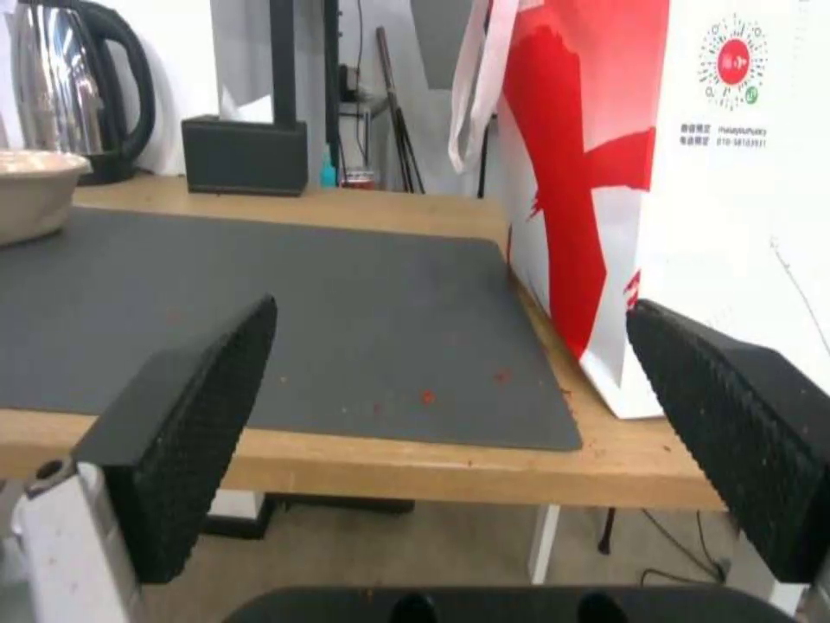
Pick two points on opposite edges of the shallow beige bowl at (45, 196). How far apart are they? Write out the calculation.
Real size ≈ 11.0 cm
Endpoints: (45, 150), (45, 234)
Size in pixels = 234 - 150 = 84 px
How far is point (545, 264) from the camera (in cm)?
36.5
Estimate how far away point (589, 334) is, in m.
0.333
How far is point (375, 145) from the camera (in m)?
2.617
